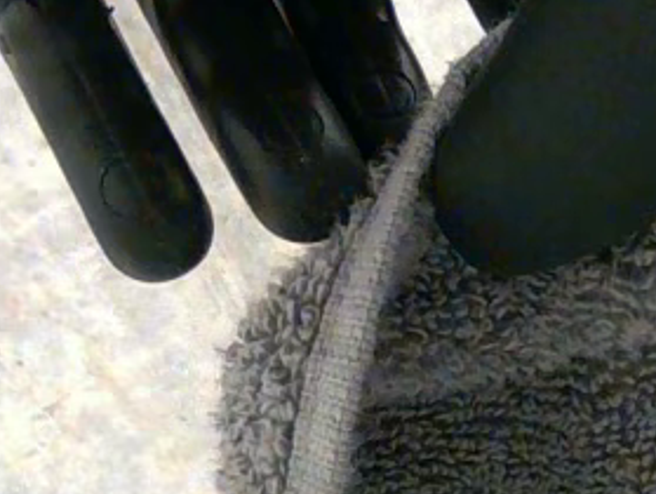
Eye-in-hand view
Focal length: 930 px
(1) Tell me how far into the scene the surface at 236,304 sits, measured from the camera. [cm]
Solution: Approx. 71.1 centimeters
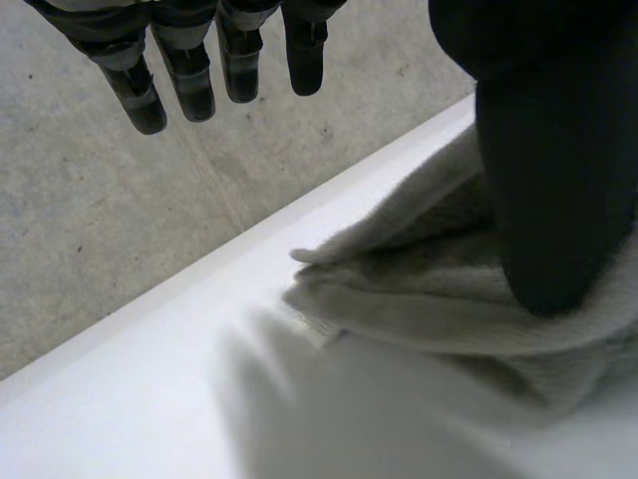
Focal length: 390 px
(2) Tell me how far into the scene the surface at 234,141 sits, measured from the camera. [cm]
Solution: Approx. 61.7 centimeters
